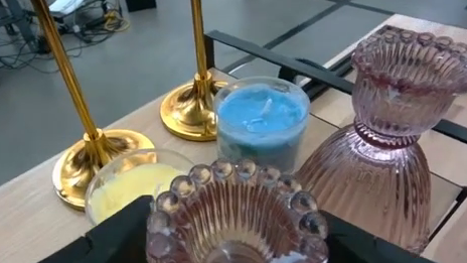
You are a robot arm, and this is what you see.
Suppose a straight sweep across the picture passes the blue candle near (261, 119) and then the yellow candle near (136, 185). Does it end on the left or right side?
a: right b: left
b
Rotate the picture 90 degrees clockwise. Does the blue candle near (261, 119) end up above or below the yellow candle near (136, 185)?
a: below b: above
a
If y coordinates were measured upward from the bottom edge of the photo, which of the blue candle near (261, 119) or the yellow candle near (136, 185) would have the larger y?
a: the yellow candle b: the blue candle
b
